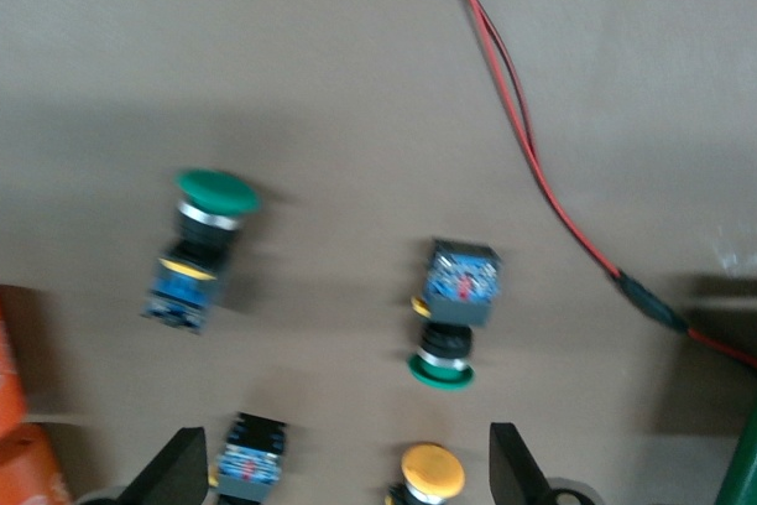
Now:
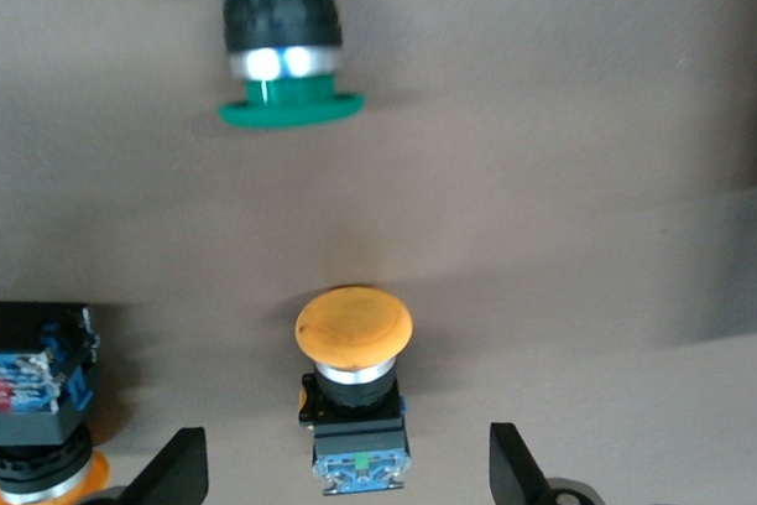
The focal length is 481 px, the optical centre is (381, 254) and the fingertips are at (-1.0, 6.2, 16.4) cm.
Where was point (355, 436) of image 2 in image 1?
out of view
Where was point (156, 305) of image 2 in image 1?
[323, 431]
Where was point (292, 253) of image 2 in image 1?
[405, 421]
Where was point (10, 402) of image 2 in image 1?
[251, 475]
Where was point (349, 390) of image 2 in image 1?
out of view
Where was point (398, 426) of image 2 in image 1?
out of view
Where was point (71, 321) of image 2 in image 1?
[282, 433]
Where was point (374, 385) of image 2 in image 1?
out of view
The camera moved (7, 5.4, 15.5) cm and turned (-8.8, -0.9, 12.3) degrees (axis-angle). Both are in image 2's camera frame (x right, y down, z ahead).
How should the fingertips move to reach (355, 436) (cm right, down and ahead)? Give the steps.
Match in image 1: out of view, so can't triangulate
Depth: about 17.2 cm
Right of the camera = (x - centre x) * depth / focal length = (355 - 381) * 17.2 / 481 = -0.9 cm
Down from the camera = (y - centre y) * depth / focal length = (436 - 254) * 17.2 / 481 = 6.5 cm
Offset = (right, down, depth) - fingertips = (-0.9, 6.5, 17.2) - (-1.0, 6.2, 16.4) = (0.1, 0.3, 0.8) cm
Would the fingertips close on that exact spot? maybe
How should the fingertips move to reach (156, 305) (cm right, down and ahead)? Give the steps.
Match in image 1: (323, 431)
Lens distortion: small
Without the rotation = (323, 431) rotated by (8.8, 0.9, -12.3) degrees = (363, 358)
Disparity in x = 363 - 156 = 207 px
Pixels from centre = 363 - 381 = -18 px
Depth = (focal length * move right - pixels from centre * move ahead) / disparity = (481 * 7 - (-18) * 15.5) / 207 = (3367 - (-279)) / 207 = 3646 / 207 = 17.6 cm
Right of the camera = (x - centre x) * depth / focal length = (156 - 381) * 17.6 / 481 = -8.2 cm
Down from the camera = (y - centre y) * depth / focal length = (305 - 254) * 17.6 / 481 = 1.9 cm
Offset = (right, down, depth) - fingertips = (-8.2, 1.9, 17.6) - (-1.0, 6.2, 16.4) = (-7.2, -4.3, 1.2) cm
Would the fingertips close on that exact spot? no
